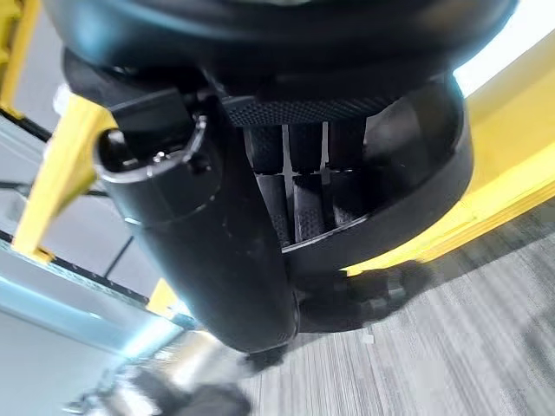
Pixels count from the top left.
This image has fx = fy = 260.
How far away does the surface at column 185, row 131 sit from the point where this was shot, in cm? 6.3
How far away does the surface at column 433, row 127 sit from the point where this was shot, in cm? 10.0
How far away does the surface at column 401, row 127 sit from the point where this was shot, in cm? 11.1
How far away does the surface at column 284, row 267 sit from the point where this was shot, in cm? 9.7
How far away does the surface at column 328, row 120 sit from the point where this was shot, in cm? 8.2
